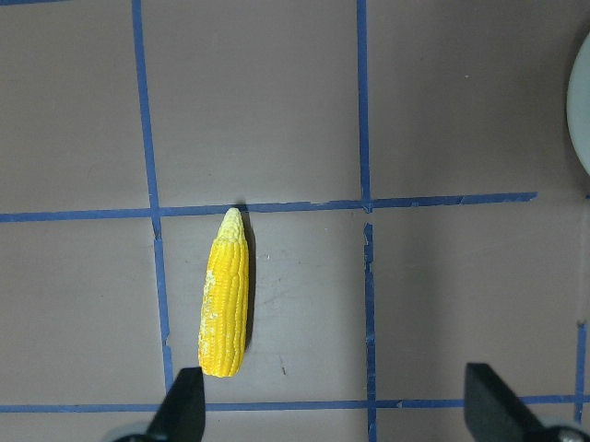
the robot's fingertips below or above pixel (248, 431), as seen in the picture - Above.
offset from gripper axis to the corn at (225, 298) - 90 millimetres left and 55 millimetres down.
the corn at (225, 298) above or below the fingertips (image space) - Above.
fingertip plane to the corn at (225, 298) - 283 millimetres.
